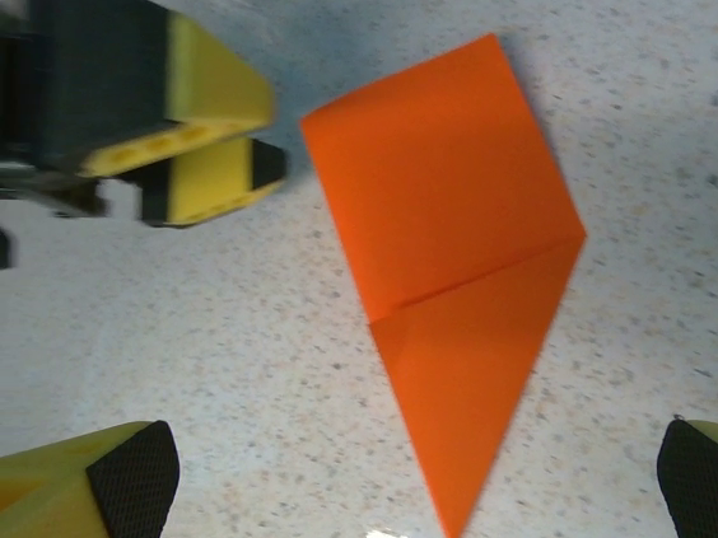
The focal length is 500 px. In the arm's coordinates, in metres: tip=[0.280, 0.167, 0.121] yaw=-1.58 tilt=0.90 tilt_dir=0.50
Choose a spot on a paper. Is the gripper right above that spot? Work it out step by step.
Paper: at (444, 239)
Going straight down, the gripper lands at: (573, 428)
Offset right in the picture ≈ -0.043 m
Offset up in the picture ≈ 0.078 m
Picture right, in the arm's axes = (cos(yaw), sin(yaw)) = (cos(-1.58), sin(-1.58)) = (-0.009, -1.000)
Picture up, in the arm's axes = (-sin(yaw), cos(yaw)) = (1.000, -0.009)
Move = offset right × picture right + offset up × picture up = -0.043 × (-0.009, -1.000) + 0.078 × (1.000, -0.009) = (0.078, 0.042) m
Goal = tip + move = (0.280, 0.167) + (0.078, 0.042) = (0.358, 0.209) m
Distance to move = √(0.078² + 0.042²) = 0.089 m
Lined up (within 0.02 m)? 0.089 ≥ 0.02, so no
